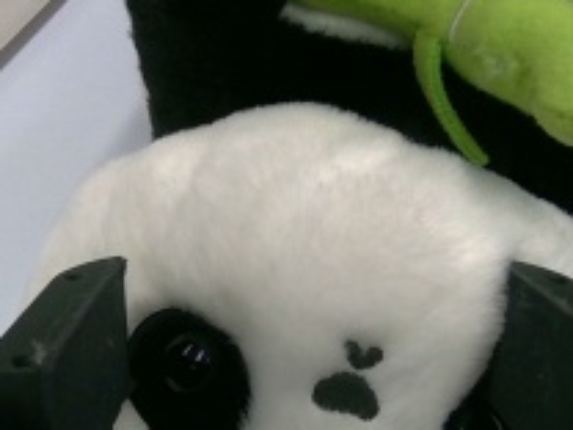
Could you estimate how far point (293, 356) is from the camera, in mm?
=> Approximately 87 millimeters.
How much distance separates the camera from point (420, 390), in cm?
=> The depth is 8.7 centimeters.
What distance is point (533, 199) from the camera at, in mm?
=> 101 millimeters, roughly.
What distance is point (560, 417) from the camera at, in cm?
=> Approximately 7.7 centimeters.
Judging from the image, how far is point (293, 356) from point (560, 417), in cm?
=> Around 3.6 centimeters.
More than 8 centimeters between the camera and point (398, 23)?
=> Yes.
